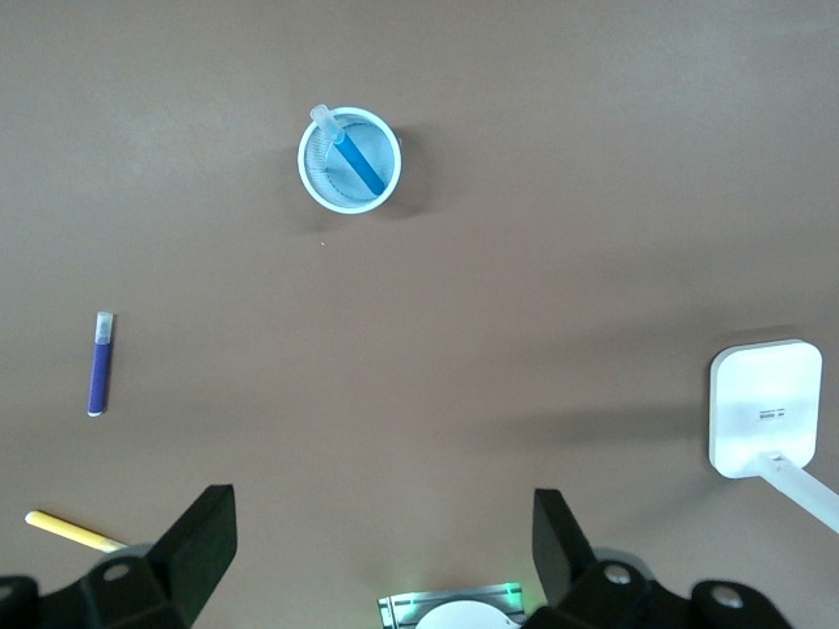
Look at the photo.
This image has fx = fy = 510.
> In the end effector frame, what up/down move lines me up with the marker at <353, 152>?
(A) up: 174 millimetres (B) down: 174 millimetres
(A) up: 174 millimetres
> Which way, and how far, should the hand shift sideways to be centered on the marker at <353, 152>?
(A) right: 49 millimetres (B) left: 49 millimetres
(B) left: 49 millimetres
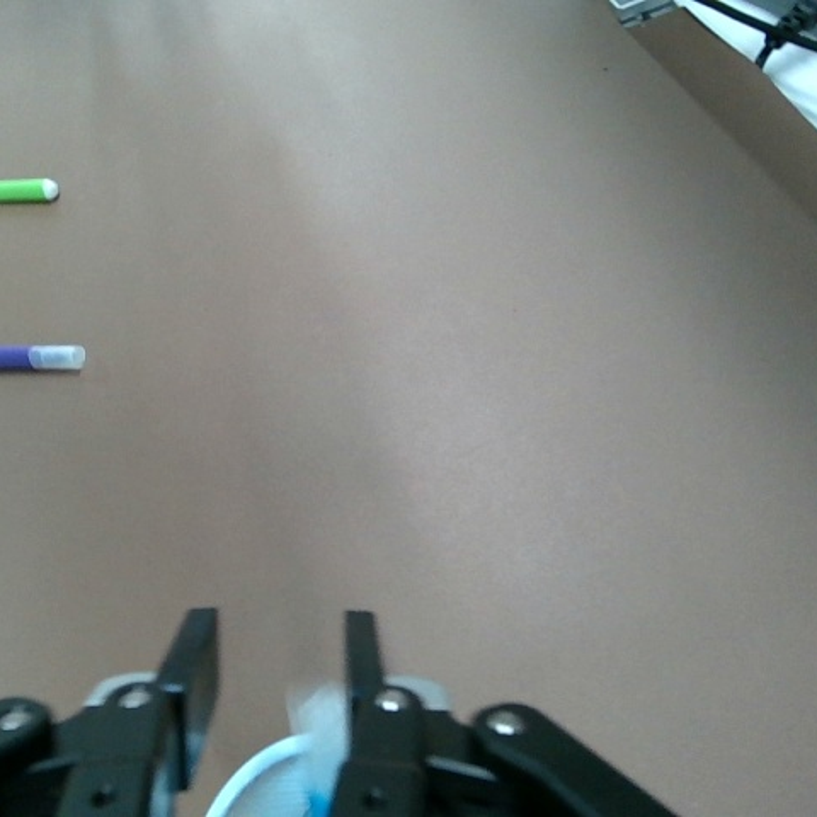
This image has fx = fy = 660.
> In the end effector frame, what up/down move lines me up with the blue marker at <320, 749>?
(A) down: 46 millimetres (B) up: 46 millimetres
(A) down: 46 millimetres
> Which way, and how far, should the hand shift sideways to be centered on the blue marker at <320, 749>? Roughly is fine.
Right: 9 millimetres
